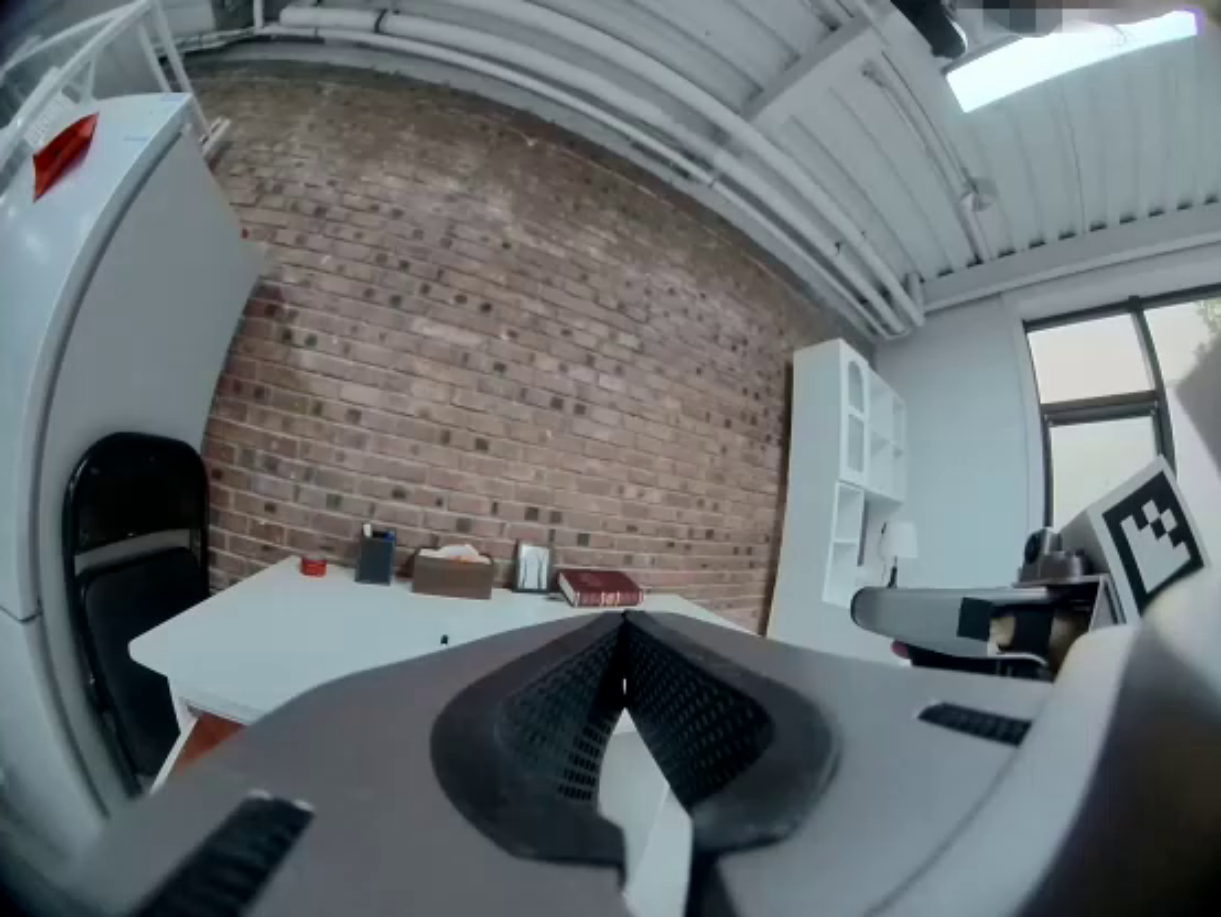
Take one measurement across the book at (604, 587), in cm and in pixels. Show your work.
Actual span: about 24.7 cm
Opposite edges: (558, 587), (640, 587)
Span in pixels = 640 - 558 = 82 px
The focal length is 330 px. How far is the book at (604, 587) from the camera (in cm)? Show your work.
Depth = focal length * actual span / span in pixels = 330 * 24.7 / 82 = 99.4 cm
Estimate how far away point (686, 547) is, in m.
1.255
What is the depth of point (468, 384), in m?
0.933
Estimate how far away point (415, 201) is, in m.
0.868
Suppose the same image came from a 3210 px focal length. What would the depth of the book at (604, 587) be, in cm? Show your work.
Depth = focal length * actual span / span in pixels = 3210 * 24.7 / 82 = 966.9 cm
